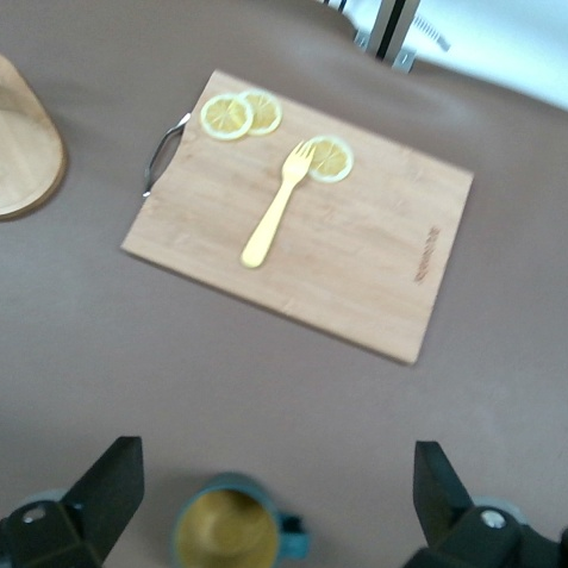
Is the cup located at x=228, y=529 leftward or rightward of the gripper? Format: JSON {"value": "left"}
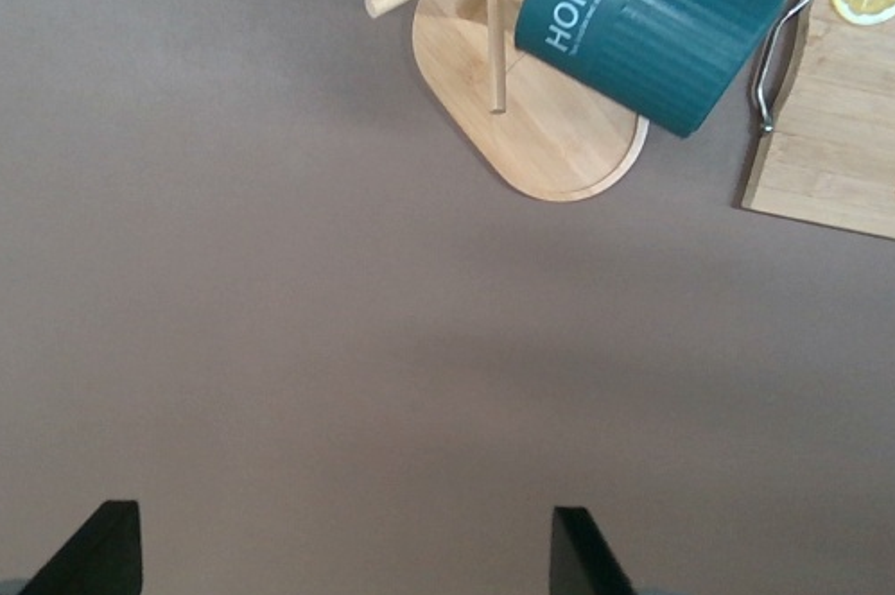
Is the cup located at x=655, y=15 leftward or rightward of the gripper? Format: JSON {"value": "right"}
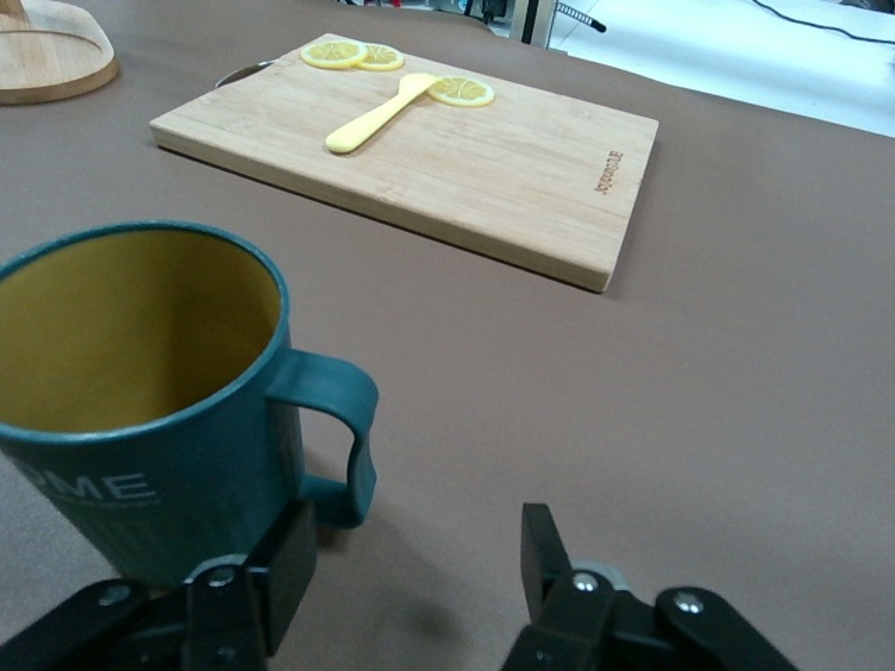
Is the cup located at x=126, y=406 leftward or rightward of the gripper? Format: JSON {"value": "left"}
